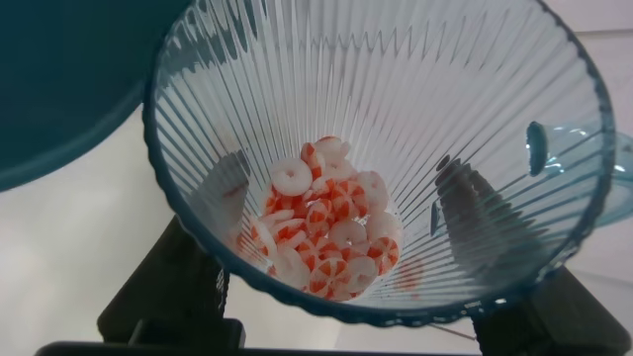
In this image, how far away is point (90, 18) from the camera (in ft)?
0.35

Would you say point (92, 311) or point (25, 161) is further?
point (92, 311)

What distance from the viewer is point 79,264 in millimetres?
163

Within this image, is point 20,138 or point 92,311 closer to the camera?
point 20,138

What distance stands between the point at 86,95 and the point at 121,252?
0.390 ft

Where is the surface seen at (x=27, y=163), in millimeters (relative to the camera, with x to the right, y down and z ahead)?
(-67, -4, 75)

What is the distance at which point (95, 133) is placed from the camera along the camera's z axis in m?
0.09

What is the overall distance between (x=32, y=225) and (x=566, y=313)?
195mm

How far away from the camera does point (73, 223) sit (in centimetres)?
15.7

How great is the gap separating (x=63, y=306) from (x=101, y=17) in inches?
5.48

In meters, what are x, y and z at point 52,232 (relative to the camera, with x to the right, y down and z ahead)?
(-0.123, 0.024, 0.150)

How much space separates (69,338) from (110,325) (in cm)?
14.2

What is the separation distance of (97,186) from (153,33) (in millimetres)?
95

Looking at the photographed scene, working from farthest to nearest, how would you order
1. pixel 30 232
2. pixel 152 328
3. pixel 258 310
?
1. pixel 258 310
2. pixel 30 232
3. pixel 152 328

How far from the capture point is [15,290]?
14.1cm

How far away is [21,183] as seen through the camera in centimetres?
7.4

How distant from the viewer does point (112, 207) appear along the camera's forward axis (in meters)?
0.17

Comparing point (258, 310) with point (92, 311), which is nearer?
point (92, 311)

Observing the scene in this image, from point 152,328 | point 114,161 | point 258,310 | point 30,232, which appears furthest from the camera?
point 258,310

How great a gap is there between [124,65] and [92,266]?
4.73 inches

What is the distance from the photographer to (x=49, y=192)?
14.6 cm

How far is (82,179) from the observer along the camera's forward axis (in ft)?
0.52

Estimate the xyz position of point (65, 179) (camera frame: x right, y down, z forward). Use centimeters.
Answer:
(-11.8, -0.1, 15.1)
